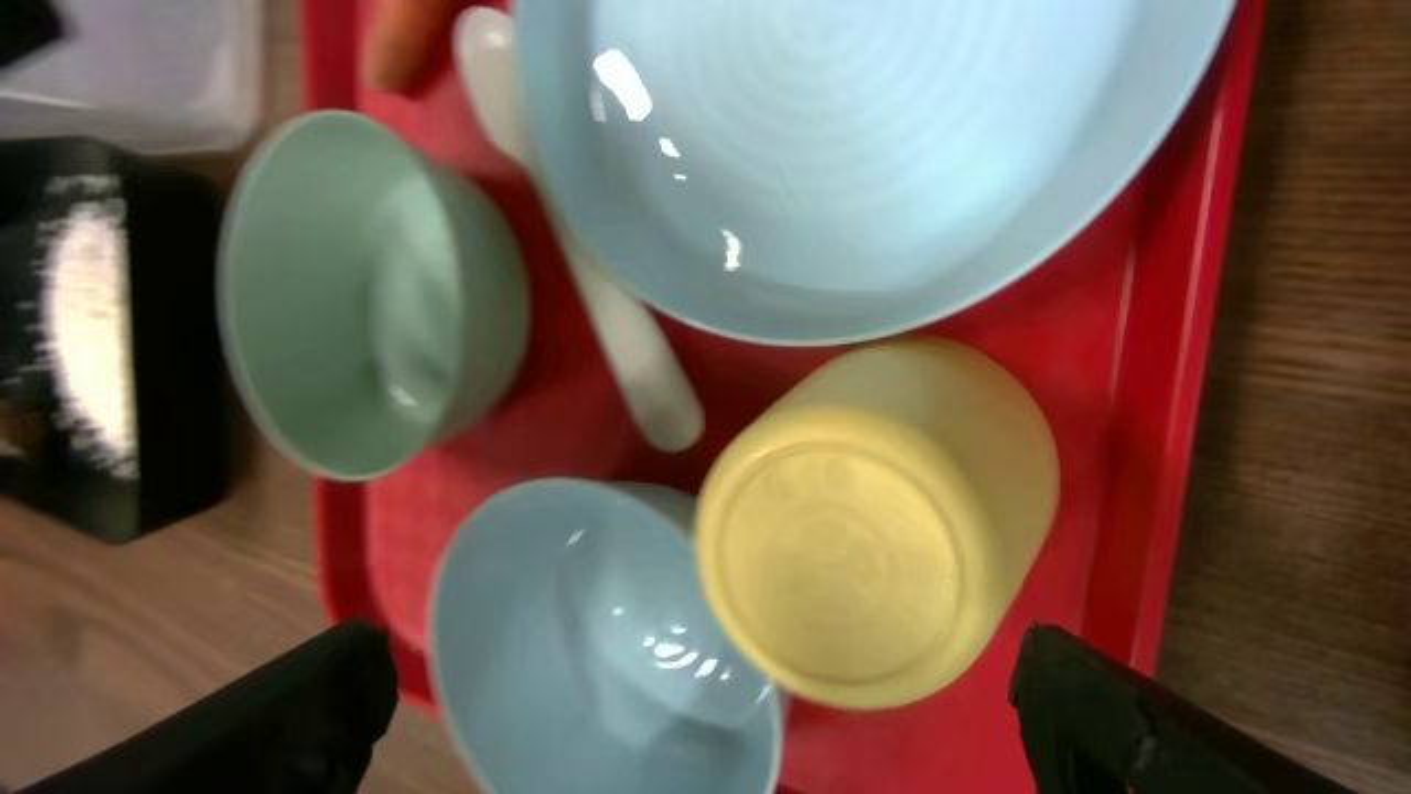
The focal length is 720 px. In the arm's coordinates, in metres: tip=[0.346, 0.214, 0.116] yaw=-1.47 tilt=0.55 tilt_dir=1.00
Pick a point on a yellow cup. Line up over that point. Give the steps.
Yellow cup: pixel (878, 497)
Spot straight below the gripper: (789, 571)
Offset right in the picture ≈ 0.016 m
Offset up in the picture ≈ 0.016 m
Picture right, in the arm's axes = (cos(yaw), sin(yaw)) = (cos(-1.47), sin(-1.47)) = (0.101, -0.995)
Picture up, in the arm's axes = (-sin(yaw), cos(yaw)) = (0.995, 0.101)
Move = offset right * picture right + offset up * picture up = 0.016 * (0.101, -0.995) + 0.016 * (0.995, 0.101) = (0.018, -0.014) m
Goal = tip + move = (0.346, 0.214) + (0.018, -0.014) = (0.364, 0.200) m
Length of the move = sqrt(0.018^2 + (-0.014)^2) = 0.023 m
Lined up before moving (within 0.02 m)? 0.023 >= 0.02, so no
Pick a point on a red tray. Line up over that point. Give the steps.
Red tray: pixel (1094, 329)
Spot straight below the gripper: (789, 571)
Offset right in the picture ≈ 0.051 m
Offset up in the picture ≈ 0.044 m
Picture right, in the arm's axes = (cos(yaw), sin(yaw)) = (cos(-1.47), sin(-1.47)) = (0.101, -0.995)
Picture up, in the arm's axes = (-sin(yaw), cos(yaw)) = (0.995, 0.101)
Move = offset right * picture right + offset up * picture up = 0.051 * (0.101, -0.995) + 0.044 * (0.995, 0.101) = (0.049, -0.046) m
Goal = tip + move = (0.346, 0.214) + (0.049, -0.046) = (0.395, 0.168) m
Length of the move = sqrt(0.049^2 + (-0.046)^2) = 0.067 m
Lined up before moving (within 0.02 m)? 0.067 >= 0.02, so no
